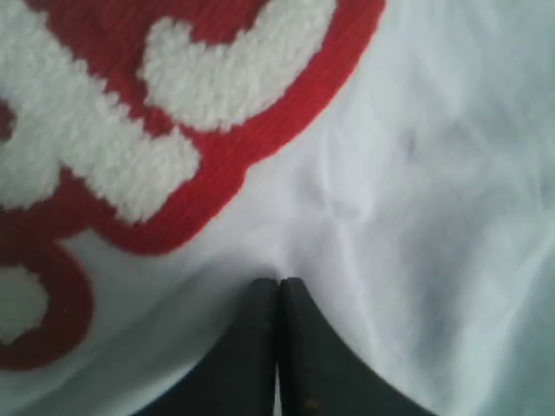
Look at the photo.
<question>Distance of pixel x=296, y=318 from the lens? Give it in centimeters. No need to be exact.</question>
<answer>Approximately 9 cm.</answer>
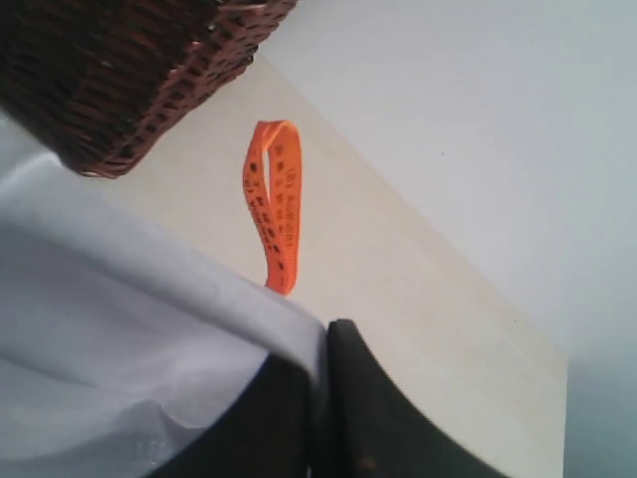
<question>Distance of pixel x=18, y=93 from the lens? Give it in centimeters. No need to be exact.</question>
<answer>Approximately 34 cm.</answer>
